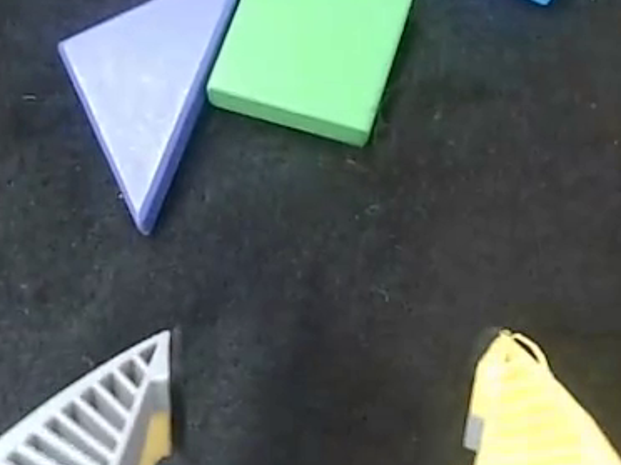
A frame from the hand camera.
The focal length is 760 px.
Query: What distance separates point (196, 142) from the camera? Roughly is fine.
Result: The camera sees point (196, 142) at a depth of 17 cm.
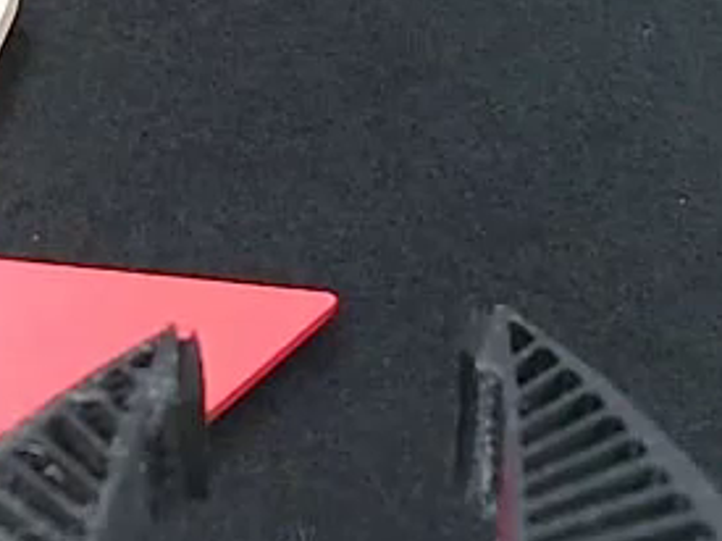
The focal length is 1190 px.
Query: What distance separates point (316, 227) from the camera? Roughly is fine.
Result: The camera sees point (316, 227) at a depth of 22 cm.
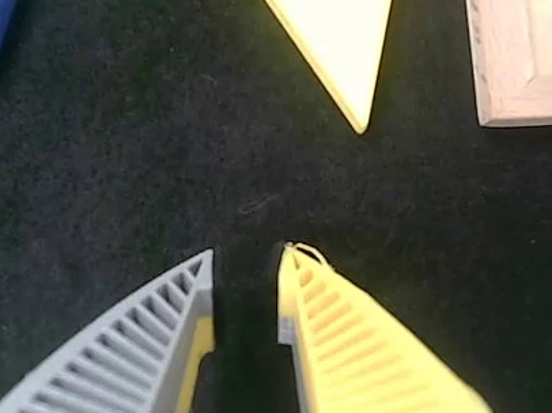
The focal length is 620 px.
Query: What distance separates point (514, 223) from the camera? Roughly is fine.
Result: The camera sees point (514, 223) at a depth of 14 cm.
